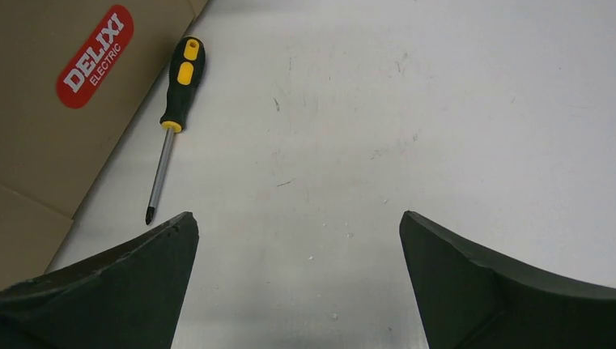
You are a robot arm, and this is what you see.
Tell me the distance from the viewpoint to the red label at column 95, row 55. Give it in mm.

Estimated at 217 millimeters.

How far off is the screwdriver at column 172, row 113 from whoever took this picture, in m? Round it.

It's 0.26 meters away.

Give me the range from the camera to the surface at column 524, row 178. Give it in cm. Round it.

Its depth is about 23 centimeters.

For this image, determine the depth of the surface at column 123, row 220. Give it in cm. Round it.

Around 24 centimeters.

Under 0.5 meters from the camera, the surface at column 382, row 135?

yes

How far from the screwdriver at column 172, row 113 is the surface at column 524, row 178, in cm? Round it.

approx 25 centimeters

